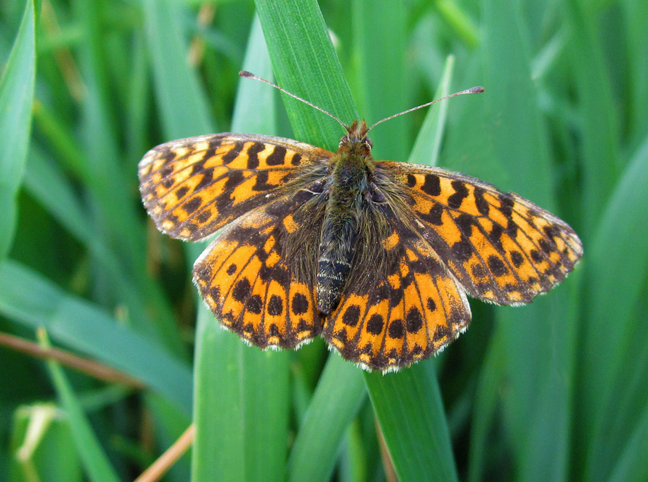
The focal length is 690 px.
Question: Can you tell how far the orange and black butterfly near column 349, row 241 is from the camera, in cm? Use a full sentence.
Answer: Seen from the camera, the orange and black butterfly near column 349, row 241 lies at a depth of 5.6 centimeters.

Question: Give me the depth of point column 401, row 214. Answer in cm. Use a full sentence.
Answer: From the lens, point column 401, row 214 is about 5.7 centimeters away.

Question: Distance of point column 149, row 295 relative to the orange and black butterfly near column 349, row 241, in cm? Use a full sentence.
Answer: The orange and black butterfly near column 349, row 241 and point column 149, row 295 sit about 2.8 centimeters from each other.

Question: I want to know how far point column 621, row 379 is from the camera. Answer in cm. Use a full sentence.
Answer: From where the picture was taken, point column 621, row 379 is about 5.6 centimeters away.

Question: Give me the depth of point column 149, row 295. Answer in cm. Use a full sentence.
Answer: Judging by eye, point column 149, row 295 is 7.4 centimeters from the camera.

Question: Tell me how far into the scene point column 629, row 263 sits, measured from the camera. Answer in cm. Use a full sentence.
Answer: Point column 629, row 263 lies at roughly 5.4 centimeters from the camera.

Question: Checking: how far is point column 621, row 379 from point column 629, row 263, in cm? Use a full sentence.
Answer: The segment joining point column 621, row 379 and point column 629, row 263 has a length of 1.0 centimeters.

